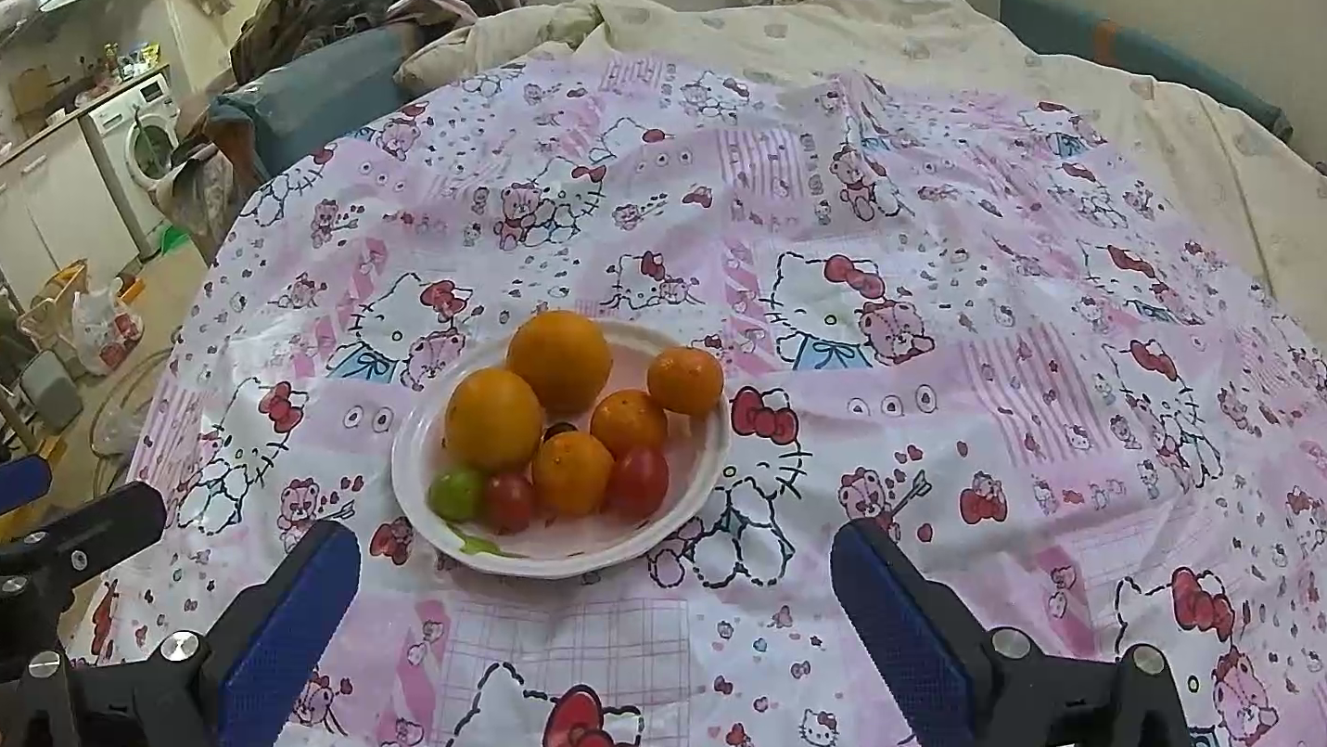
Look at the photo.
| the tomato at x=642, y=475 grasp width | 3.0 centimeters. |
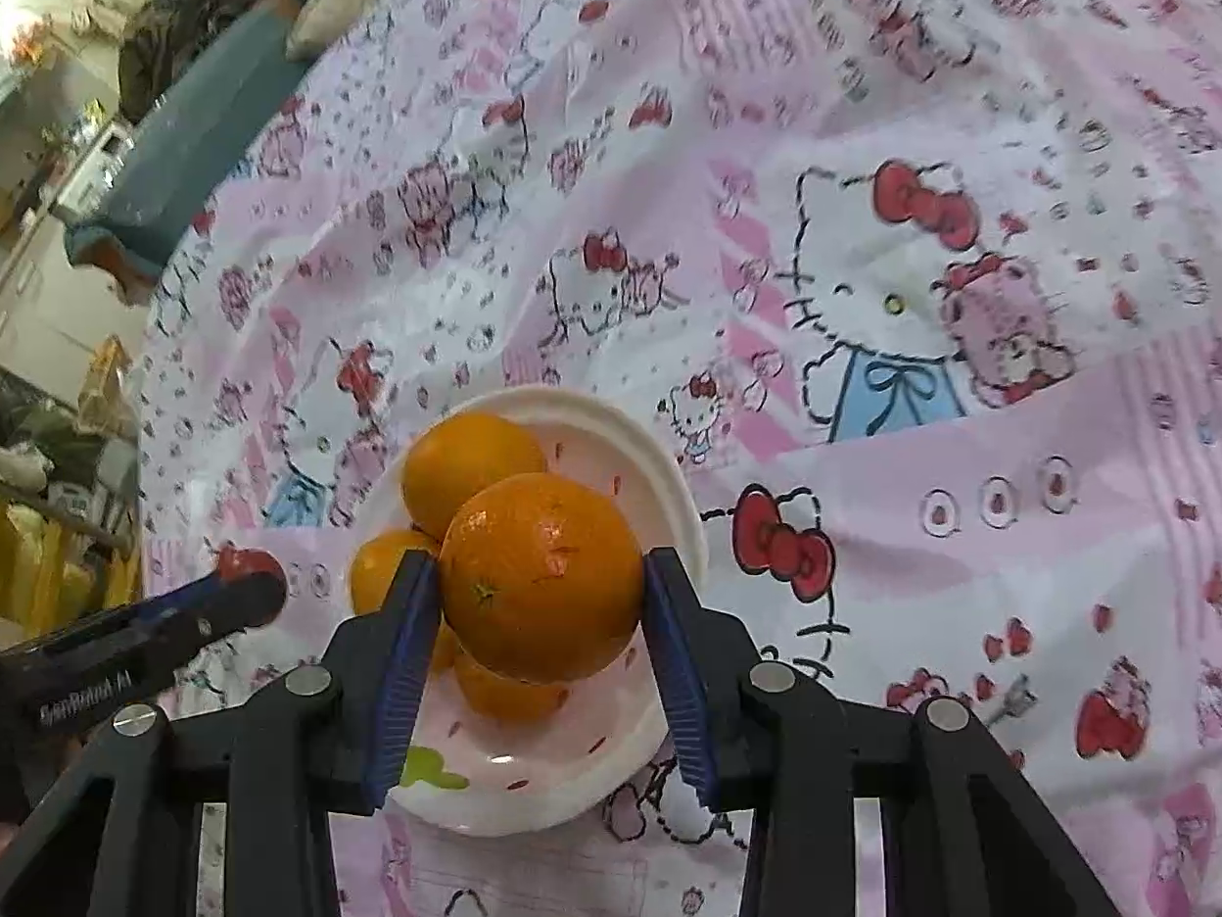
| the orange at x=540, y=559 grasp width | 3.8 centimeters. |
